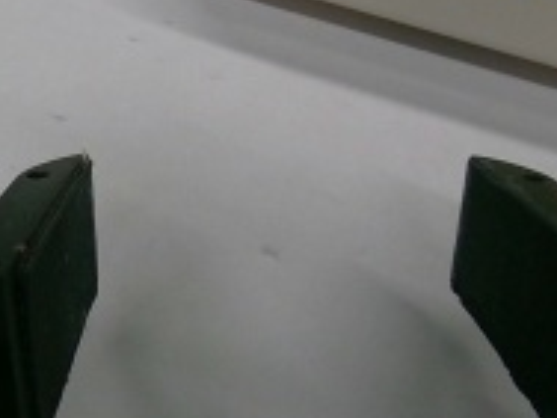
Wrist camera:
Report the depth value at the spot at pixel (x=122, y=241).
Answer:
12.0 centimeters
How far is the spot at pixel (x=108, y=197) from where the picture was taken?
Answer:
12.5 centimeters
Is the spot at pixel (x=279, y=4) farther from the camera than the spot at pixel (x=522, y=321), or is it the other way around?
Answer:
the spot at pixel (x=279, y=4)
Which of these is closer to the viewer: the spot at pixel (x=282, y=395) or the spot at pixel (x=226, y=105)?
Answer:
the spot at pixel (x=282, y=395)
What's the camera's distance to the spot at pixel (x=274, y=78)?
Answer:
14.3 centimeters
